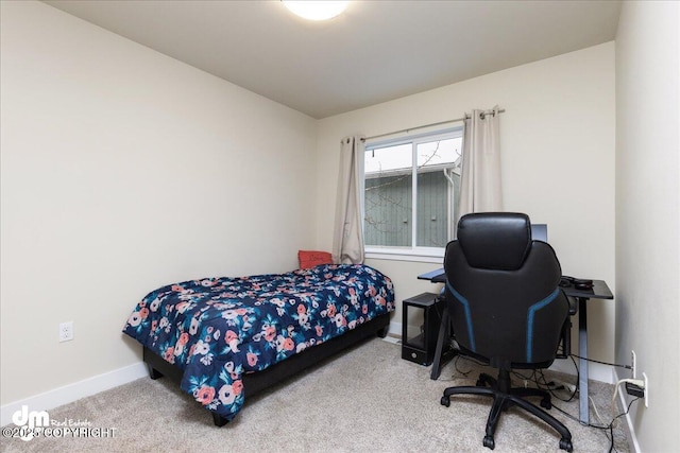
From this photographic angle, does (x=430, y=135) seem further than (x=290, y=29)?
Yes

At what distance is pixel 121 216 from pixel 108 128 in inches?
23.4

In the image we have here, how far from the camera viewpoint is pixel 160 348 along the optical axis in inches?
77.2

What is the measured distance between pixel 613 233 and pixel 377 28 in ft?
7.03

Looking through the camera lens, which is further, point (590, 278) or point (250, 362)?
point (590, 278)

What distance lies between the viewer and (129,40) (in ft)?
7.54

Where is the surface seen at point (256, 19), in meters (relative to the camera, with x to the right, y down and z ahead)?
(-0.53, -1.31, 2.07)

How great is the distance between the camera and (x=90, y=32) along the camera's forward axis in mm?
2117

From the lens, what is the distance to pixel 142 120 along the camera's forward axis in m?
2.37

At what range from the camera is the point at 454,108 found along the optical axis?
9.68 feet

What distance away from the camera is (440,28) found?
2.15 m

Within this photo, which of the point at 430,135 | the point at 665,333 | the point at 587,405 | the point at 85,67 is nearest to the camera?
the point at 665,333

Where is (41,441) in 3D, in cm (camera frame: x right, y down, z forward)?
(-146, 106, 161)

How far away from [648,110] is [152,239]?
2.91 meters

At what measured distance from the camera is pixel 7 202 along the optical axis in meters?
1.80

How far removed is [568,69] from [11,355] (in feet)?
13.2

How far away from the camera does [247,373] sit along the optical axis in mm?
1825

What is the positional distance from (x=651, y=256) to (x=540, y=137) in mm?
1560

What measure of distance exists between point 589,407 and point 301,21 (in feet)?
9.68

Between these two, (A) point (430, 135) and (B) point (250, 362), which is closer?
(B) point (250, 362)

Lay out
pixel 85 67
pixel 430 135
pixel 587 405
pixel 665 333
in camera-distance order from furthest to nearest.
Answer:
pixel 430 135, pixel 85 67, pixel 587 405, pixel 665 333

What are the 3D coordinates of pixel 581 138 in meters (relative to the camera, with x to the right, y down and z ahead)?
(1.76, -0.64, 2.38)

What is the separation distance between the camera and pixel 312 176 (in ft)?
12.7
